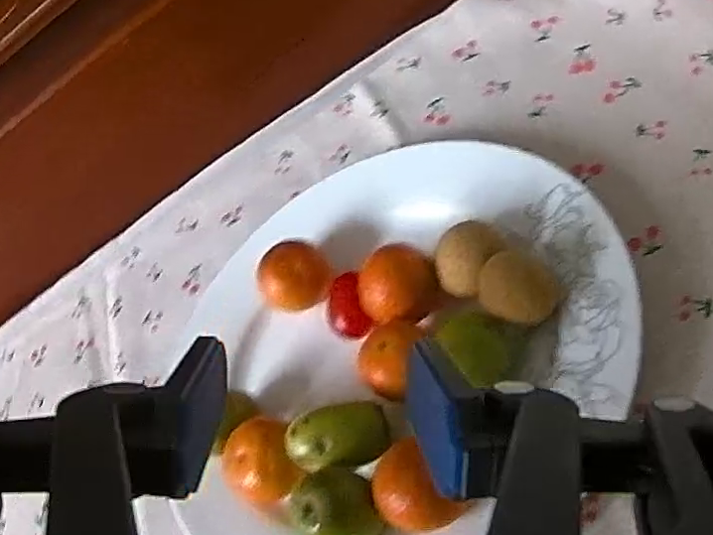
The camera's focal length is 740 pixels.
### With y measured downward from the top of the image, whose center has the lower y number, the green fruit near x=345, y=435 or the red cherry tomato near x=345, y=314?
the red cherry tomato

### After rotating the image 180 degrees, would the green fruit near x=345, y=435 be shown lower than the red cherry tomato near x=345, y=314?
no

